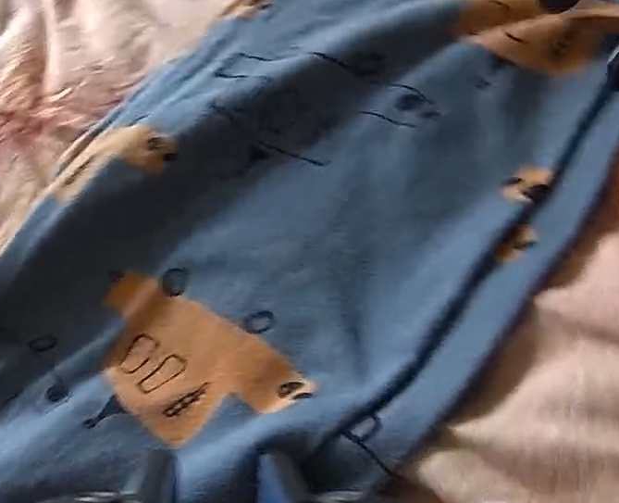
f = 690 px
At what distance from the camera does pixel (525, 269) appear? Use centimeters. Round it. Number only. 18
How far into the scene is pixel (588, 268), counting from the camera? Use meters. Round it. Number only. 0.17
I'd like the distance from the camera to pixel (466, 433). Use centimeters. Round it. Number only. 16
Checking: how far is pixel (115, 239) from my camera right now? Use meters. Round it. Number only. 0.26
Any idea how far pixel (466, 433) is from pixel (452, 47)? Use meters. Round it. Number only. 0.14
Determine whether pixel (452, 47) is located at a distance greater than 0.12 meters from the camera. Yep
